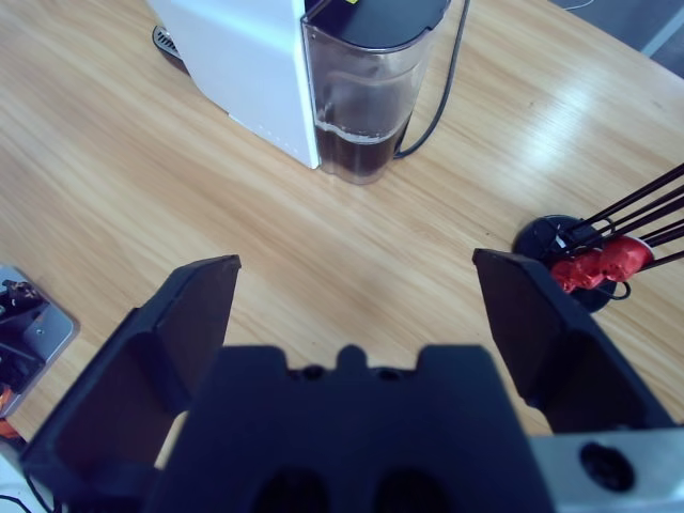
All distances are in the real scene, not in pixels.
The spot at pixel (67,254) lies at a distance from the spot at pixel (91,36) of about 300 mm.
The spot at pixel (586,216) lies at a distance from the spot at pixel (400,138) of about 230 mm.
The spot at pixel (299,195) lies at a distance from the spot at pixel (73,314) of about 254 mm.
